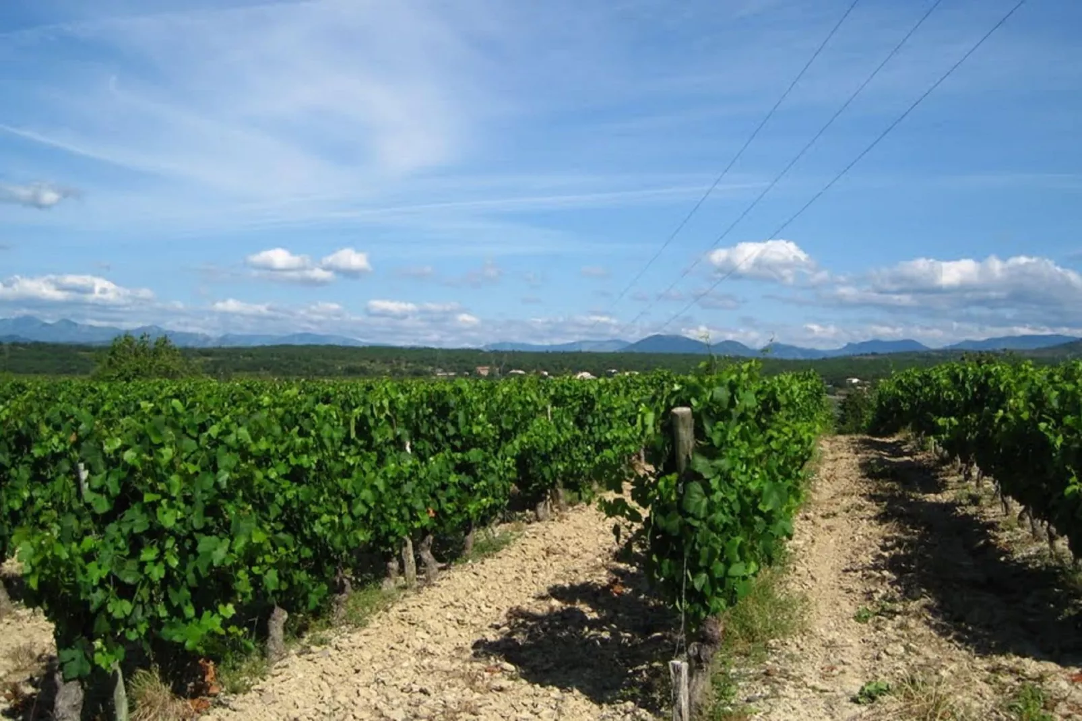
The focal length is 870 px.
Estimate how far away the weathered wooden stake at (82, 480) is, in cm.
548.0
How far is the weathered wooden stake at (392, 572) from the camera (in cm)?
873.4
